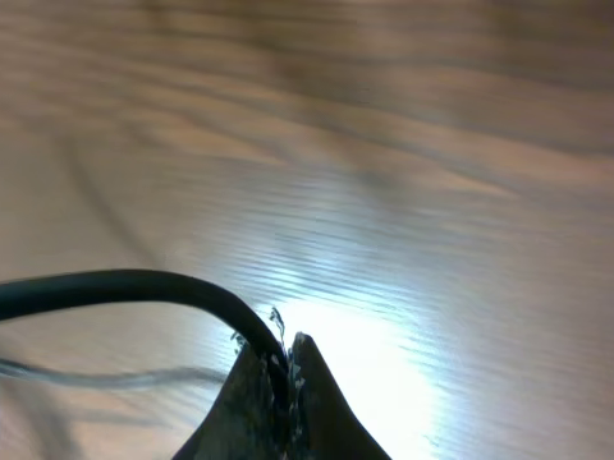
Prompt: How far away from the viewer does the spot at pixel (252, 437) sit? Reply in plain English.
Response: I'd estimate 2.4 inches.

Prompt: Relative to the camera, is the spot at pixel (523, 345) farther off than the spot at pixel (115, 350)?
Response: No

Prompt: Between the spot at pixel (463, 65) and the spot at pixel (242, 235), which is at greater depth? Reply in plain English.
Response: The spot at pixel (242, 235), by depth.

